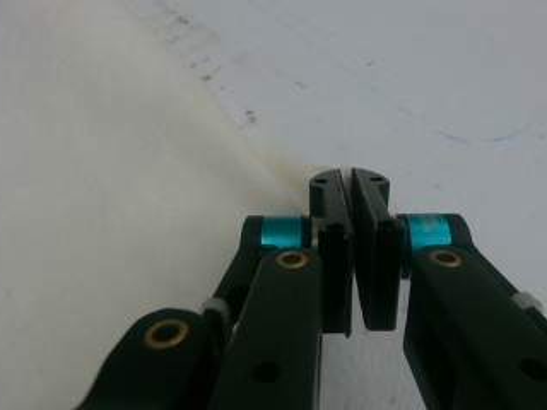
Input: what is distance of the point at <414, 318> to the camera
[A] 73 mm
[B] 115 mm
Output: A
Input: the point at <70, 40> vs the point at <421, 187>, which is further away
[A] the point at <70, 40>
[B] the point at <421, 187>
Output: A
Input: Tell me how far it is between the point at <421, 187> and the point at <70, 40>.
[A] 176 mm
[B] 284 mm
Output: A
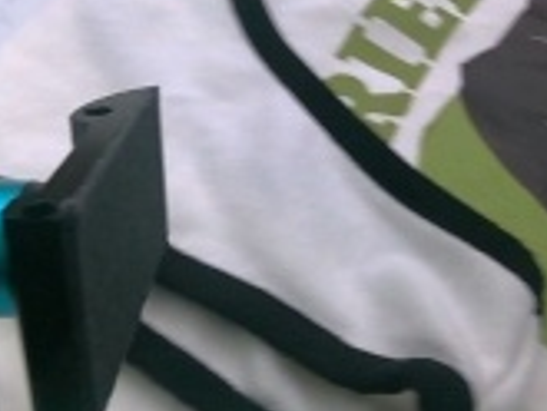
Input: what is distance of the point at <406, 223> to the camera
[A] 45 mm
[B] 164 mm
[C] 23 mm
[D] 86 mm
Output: B
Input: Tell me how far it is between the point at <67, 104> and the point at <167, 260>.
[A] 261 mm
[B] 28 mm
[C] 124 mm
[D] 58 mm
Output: D
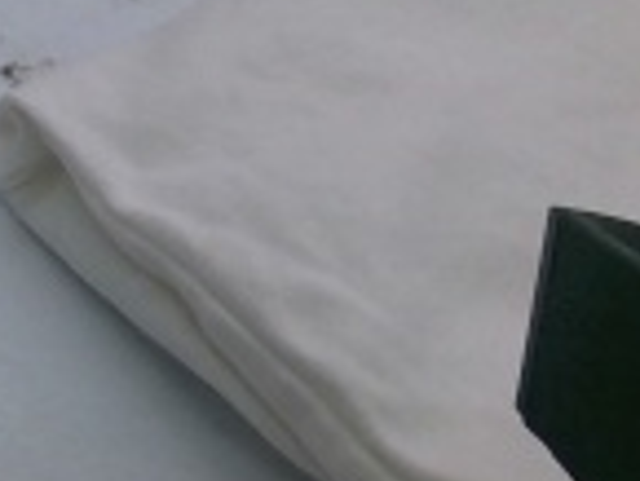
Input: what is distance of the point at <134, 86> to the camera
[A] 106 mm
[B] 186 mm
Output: B
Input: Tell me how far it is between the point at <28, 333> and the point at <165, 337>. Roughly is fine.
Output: 24 mm
